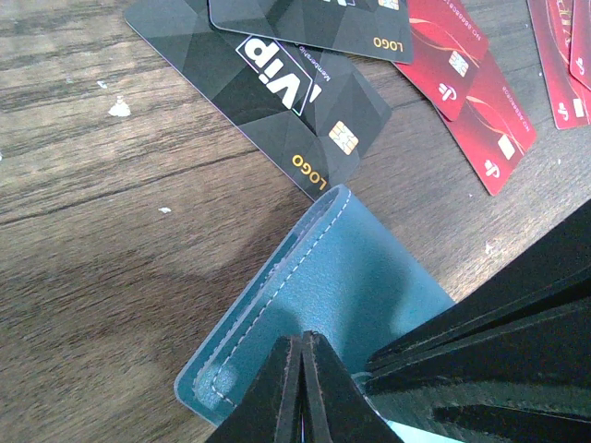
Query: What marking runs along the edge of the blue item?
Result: A line of light-coloured stitching runs along its edge.
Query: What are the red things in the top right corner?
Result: They are red bank-style cards with chips on them.
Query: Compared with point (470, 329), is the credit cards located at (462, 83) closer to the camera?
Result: No
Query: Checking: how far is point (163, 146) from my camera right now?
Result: 10.5 centimeters
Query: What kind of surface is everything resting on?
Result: It is all on a brown surface with a wood grain look.
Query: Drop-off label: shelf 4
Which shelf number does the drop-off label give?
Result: Shelf 4
